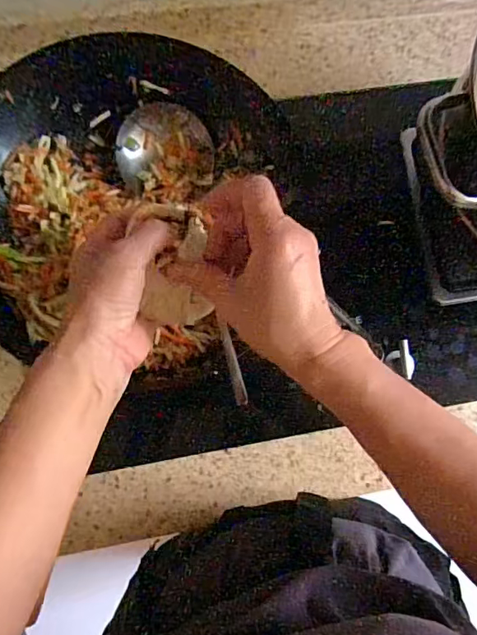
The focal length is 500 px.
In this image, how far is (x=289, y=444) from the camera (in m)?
0.560

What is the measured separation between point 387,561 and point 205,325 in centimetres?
26.4

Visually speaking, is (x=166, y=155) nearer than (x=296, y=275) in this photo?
No

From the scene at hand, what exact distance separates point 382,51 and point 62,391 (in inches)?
23.52

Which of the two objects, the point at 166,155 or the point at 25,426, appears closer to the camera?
the point at 25,426

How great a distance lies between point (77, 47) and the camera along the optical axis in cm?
50.6

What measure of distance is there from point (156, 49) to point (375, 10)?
0.311 meters

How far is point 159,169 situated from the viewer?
0.540m

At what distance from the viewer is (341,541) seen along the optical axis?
0.372 meters

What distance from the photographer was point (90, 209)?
1.688 ft

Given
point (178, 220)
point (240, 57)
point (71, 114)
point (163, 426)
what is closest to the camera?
point (178, 220)

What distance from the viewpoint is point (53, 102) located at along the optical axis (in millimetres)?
515

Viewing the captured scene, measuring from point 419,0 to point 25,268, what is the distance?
568 millimetres

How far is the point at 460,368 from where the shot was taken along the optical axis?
584 millimetres

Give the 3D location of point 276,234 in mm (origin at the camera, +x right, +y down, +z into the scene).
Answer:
(25, -50, 319)

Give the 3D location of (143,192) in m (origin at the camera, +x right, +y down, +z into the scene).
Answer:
(-0.094, -0.122, 0.536)

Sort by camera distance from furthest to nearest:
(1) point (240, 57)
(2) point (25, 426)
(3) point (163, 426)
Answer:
(1) point (240, 57)
(3) point (163, 426)
(2) point (25, 426)

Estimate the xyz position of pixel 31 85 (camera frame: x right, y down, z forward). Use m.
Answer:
(-0.185, -0.205, 0.502)

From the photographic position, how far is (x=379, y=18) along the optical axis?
674 millimetres

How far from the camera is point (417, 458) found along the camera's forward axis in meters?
0.303

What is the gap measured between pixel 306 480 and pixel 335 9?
0.566 m

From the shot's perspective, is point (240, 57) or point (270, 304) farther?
point (240, 57)

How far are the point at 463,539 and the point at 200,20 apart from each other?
2.039 feet
